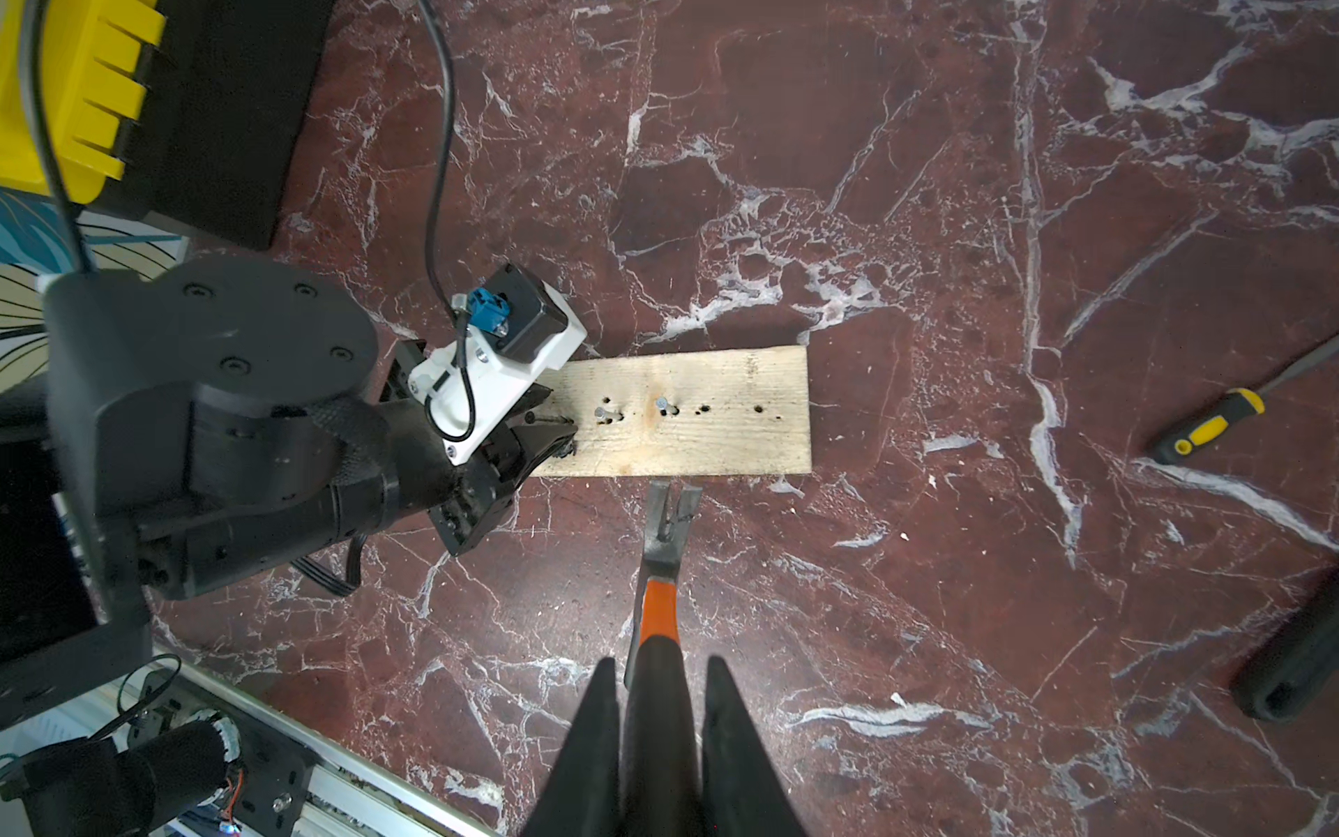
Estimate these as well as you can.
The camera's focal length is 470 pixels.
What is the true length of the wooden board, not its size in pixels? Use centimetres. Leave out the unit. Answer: 19.1
